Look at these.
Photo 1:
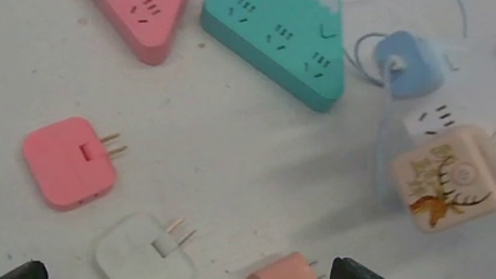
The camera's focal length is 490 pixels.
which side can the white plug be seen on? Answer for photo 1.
Left.
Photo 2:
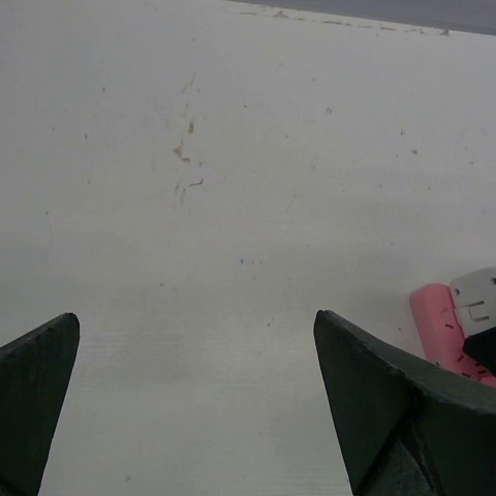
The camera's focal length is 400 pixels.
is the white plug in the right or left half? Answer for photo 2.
Right.
